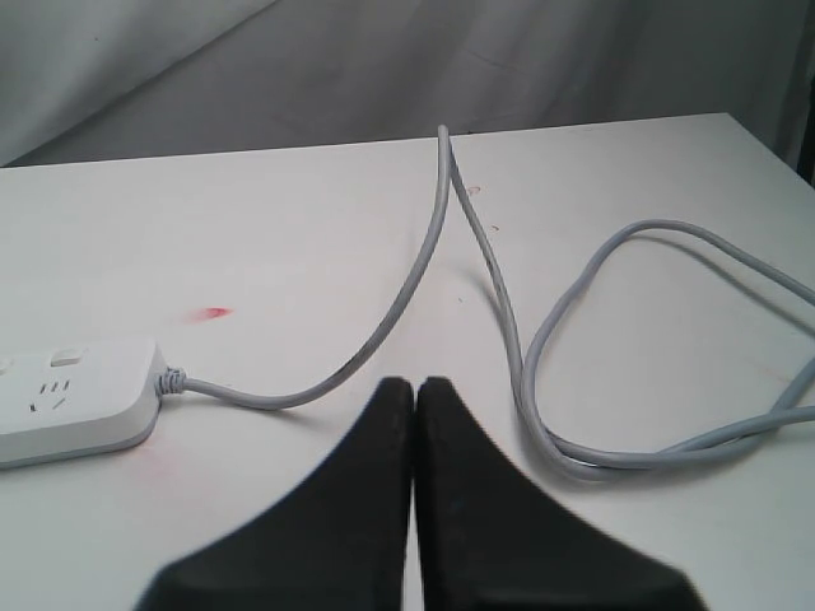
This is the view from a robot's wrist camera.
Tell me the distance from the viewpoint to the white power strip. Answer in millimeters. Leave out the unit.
337

